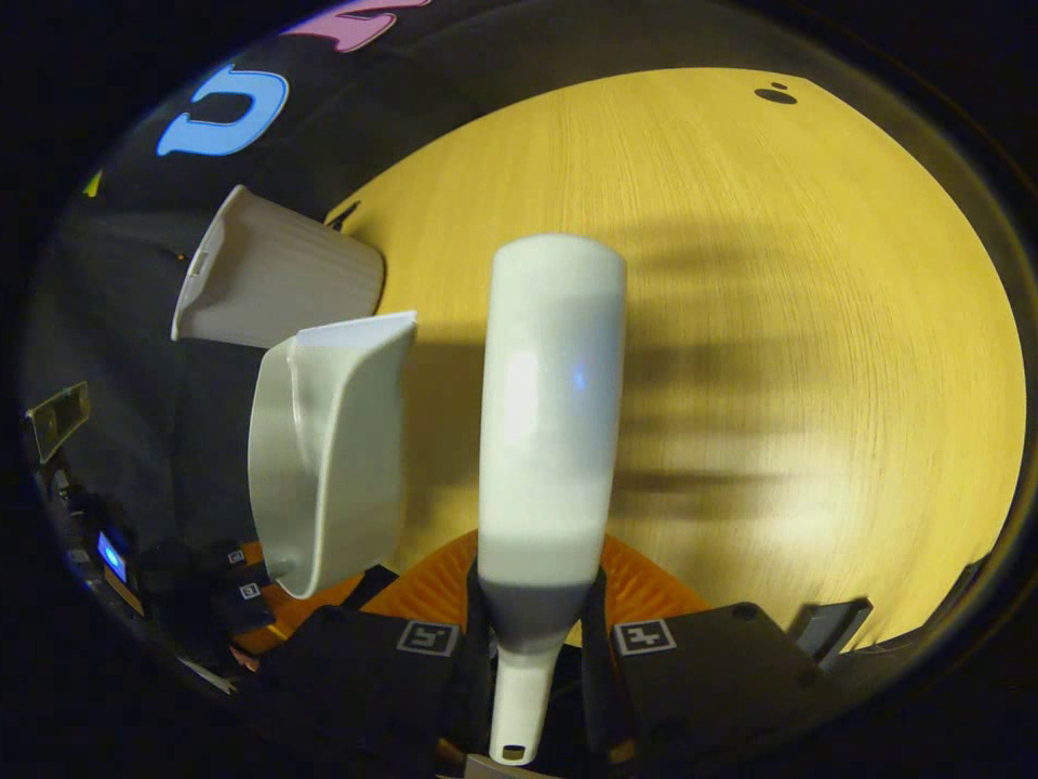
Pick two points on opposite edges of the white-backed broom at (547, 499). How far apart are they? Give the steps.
Real size ~ 3.8 cm
Opposite edges: (478, 496), (609, 503)
Apparent size = sqrt((609 - 478)**2 + (503 - 496)**2) = 131 px
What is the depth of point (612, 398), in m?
0.091
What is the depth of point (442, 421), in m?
0.334
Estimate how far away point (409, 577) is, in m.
0.100
